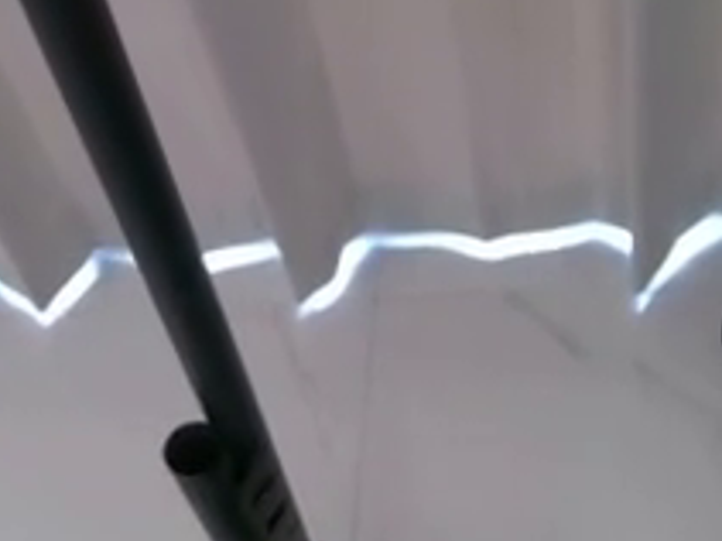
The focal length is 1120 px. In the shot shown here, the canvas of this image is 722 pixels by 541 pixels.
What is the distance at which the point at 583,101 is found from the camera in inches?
50.32

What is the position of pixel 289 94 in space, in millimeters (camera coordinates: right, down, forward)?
(-84, -196, 1241)

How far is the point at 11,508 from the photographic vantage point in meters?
1.284

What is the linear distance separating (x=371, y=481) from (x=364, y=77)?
456 millimetres

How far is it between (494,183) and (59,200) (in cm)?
55.6

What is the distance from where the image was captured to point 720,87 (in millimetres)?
1258

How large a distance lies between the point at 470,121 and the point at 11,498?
0.706m

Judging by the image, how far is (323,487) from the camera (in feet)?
4.132

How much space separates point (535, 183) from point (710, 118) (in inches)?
8.39

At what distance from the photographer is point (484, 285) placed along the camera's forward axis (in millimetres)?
1404

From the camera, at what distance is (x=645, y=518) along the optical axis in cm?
118.3

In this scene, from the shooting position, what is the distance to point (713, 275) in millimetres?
1345

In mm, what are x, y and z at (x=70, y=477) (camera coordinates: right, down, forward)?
(-353, 251, 1301)

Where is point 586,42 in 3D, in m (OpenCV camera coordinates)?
(0.232, -0.238, 1.206)

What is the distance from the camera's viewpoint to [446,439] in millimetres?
1277

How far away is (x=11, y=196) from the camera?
4.509 ft

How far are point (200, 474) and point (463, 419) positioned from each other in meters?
0.895

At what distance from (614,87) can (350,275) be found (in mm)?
413
